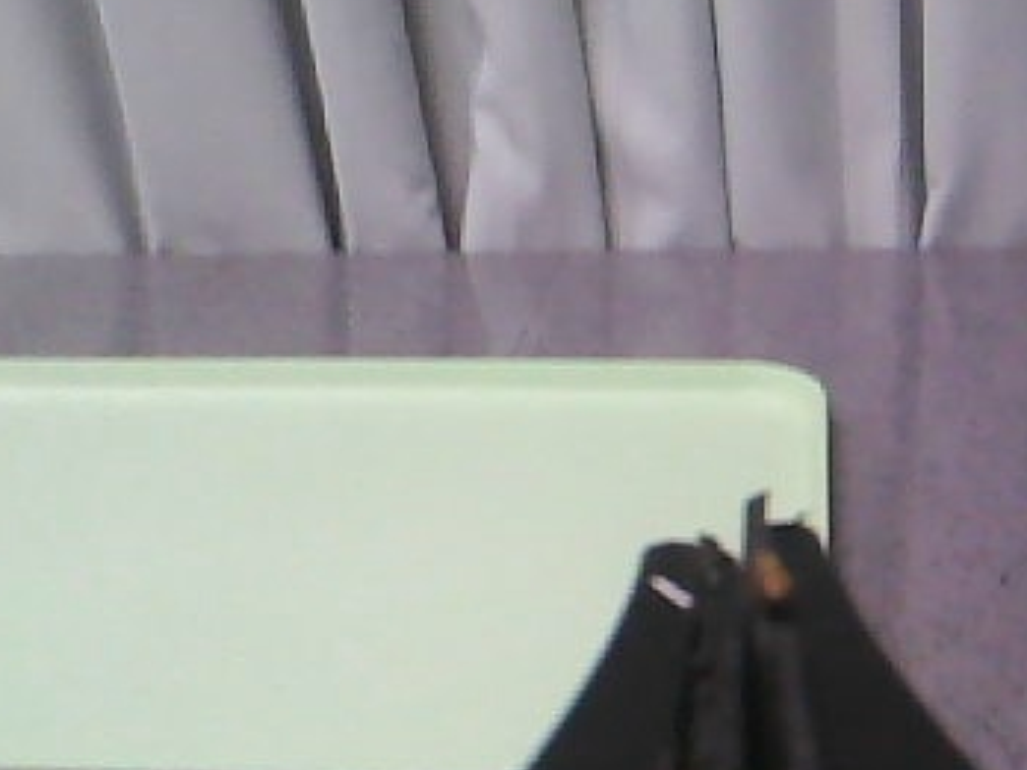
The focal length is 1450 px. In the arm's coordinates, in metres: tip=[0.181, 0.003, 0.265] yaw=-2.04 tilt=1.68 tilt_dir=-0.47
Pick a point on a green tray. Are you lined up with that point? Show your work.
Green tray: pixel (131, 579)
Spot straight below the gripper: below the picture
Error right in the picture: about -0.193 m
Error up in the picture: about 0.300 m
Picture right, in the arm's axes = (cos(yaw), sin(yaw)) = (cos(-2.04), sin(-2.04)) = (-0.452, -0.892)
Picture up, in the arm's axes = (-sin(yaw), cos(yaw)) = (0.892, -0.452)
Move = error right * picture right + error up * picture up = -0.193 * (-0.452, -0.892) + 0.300 * (0.892, -0.452) = (0.355, 0.037) m
Goal = tip + move = (0.181, 0.003) + (0.355, 0.037) = (0.536, 0.040) m
Distance to move = sqrt(0.355^2 + 0.037^2) = 0.357 m
Lined up (within 0.02 m)? 0.357 >= 0.02, so no
